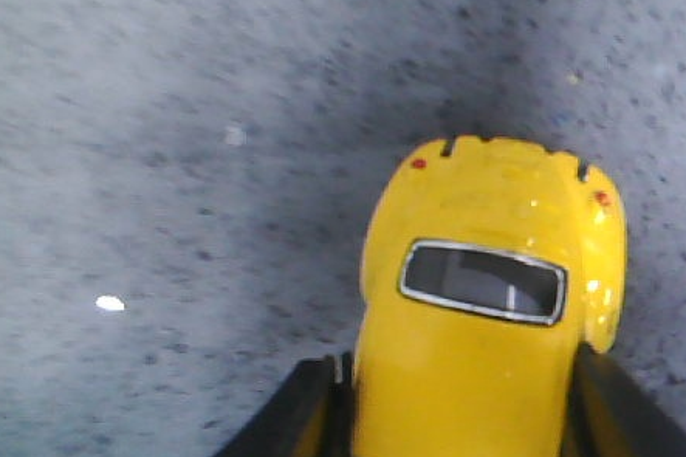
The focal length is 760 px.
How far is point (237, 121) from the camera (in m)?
0.17
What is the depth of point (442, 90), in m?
0.16
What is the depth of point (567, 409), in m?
0.12
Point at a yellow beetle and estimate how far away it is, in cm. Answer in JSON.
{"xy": [494, 253], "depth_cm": 11.8}
